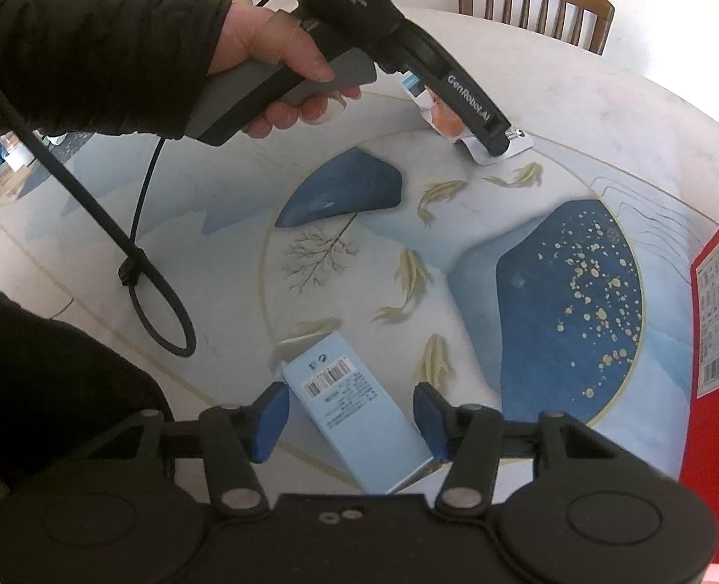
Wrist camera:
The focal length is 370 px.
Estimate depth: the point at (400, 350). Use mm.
188 millimeters
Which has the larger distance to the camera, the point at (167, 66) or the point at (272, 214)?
the point at (272, 214)
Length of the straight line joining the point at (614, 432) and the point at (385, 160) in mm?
233 millimeters
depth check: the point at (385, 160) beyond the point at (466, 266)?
yes
